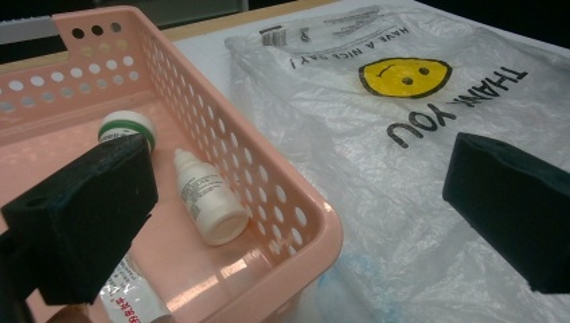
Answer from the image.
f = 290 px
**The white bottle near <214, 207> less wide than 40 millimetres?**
yep

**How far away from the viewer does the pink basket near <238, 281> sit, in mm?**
172 millimetres

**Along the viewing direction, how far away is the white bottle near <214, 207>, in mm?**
172 millimetres

